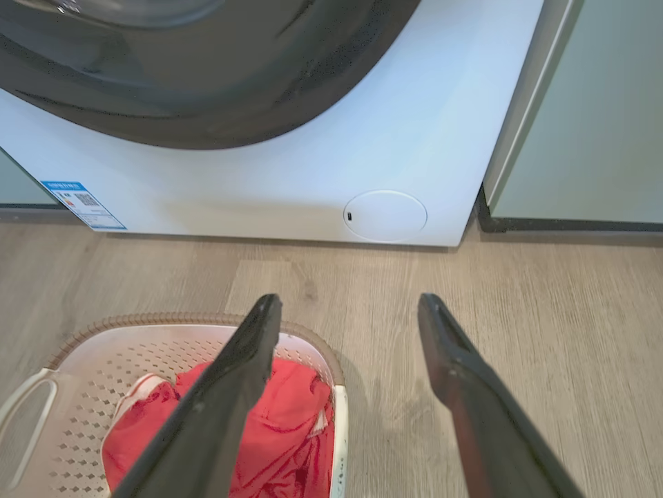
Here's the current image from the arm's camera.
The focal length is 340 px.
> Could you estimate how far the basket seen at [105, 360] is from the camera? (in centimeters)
36.2 cm.
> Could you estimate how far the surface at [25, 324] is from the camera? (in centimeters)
54.3 cm.
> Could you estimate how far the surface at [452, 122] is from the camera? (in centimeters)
32.5 cm.
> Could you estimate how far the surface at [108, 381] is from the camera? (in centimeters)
37.5 cm.
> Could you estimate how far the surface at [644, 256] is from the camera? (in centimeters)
50.4 cm.
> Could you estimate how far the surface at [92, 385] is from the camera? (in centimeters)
36.0 cm.
